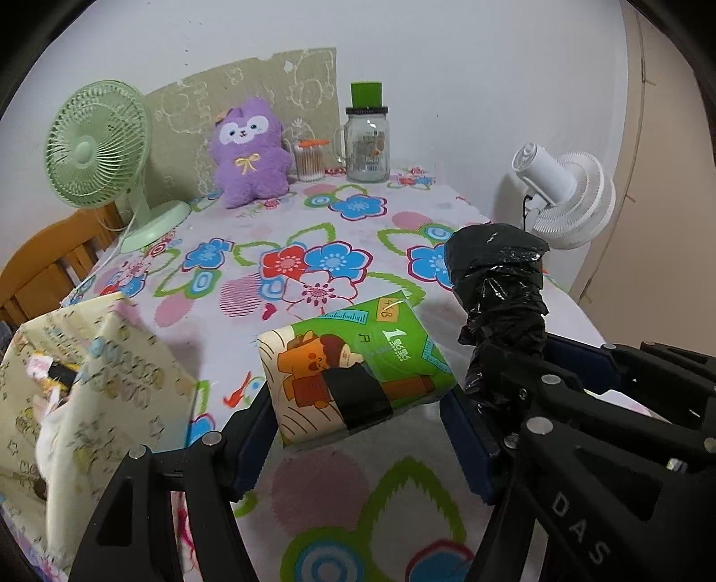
Could you estimate how far the green lid at (366, 95) is from the camera in centimeters? Just the number.
Answer:
34.3
Say which is nearer to the lens: point (469, 210) or the white fan at (568, 197).
Answer:
point (469, 210)
Tell me how far it is between the purple plush toy at (251, 152) and the green tissue pack at (354, 372). [centimeters] Just the number.
Answer:
43.7
Estimate the distance from the camera to the cotton swab jar at (309, 159). [centimeters] Just the number.
Answer:
44.5
